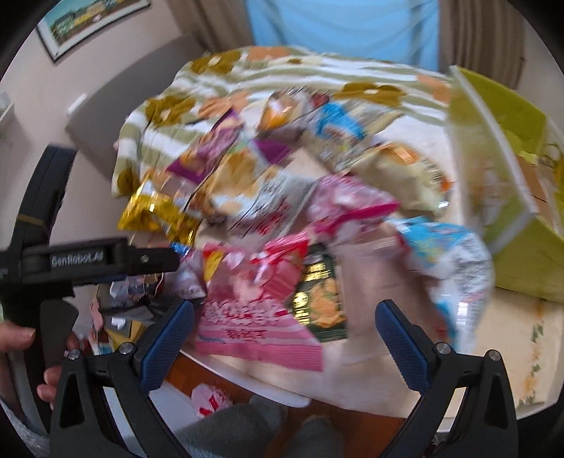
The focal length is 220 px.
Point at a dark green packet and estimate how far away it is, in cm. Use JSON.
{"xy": [323, 303], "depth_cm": 19.4}
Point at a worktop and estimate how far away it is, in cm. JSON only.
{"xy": [353, 384], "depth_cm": 15.6}
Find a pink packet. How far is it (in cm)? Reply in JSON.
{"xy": [261, 324], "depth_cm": 15.7}
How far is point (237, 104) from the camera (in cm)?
78.1
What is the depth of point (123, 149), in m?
0.621
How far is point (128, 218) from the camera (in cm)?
22.8
